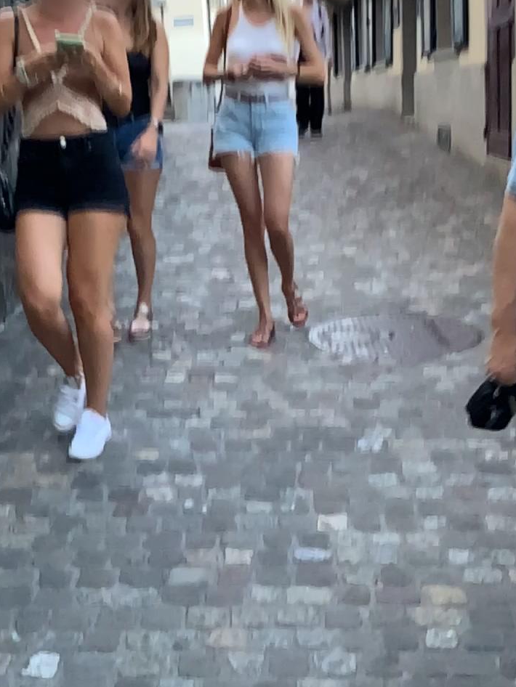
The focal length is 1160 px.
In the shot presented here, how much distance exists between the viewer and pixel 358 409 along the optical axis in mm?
4126

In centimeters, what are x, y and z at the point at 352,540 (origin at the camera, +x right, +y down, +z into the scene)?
(25, 52, 310)

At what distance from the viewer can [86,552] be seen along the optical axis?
3.06 metres

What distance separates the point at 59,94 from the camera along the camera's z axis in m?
3.48

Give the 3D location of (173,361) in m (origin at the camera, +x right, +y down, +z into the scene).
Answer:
(-0.34, 0.07, 4.72)

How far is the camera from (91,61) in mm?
3538

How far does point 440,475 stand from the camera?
353cm

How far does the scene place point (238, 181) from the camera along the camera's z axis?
191 inches

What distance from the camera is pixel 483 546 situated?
306cm

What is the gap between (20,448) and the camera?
3798 mm

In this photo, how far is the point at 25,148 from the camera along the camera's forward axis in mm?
3510
